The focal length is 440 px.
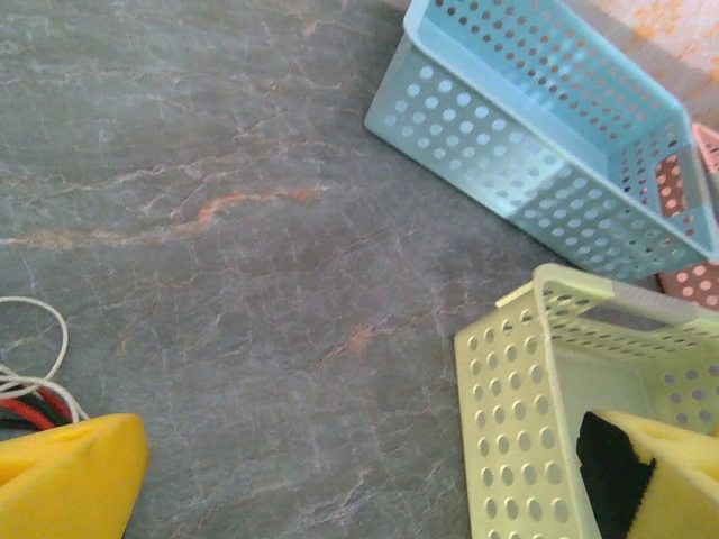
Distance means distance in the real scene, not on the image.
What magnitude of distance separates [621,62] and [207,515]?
1.645 feet

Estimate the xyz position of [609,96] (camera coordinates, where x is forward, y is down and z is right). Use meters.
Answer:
(0.447, -0.178, 0.261)

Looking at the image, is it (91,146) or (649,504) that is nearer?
(649,504)

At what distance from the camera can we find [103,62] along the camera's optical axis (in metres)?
0.259

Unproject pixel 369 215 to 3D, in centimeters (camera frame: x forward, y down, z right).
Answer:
(30.4, -3.8, 1.0)

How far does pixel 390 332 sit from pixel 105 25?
0.258 meters

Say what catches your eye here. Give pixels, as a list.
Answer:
- cables [33, 395]

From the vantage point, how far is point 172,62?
27.9 centimetres

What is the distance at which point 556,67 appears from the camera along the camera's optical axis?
0.443 metres

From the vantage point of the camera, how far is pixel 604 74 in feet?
1.422

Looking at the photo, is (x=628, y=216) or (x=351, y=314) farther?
(x=628, y=216)

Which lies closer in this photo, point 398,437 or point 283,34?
point 398,437

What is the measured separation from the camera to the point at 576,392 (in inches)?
12.73

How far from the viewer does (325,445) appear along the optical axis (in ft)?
0.743

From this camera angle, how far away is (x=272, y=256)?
25.7 cm

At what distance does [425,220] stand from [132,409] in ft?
0.731

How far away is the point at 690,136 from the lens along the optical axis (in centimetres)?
41.3

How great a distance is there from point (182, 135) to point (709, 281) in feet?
1.515
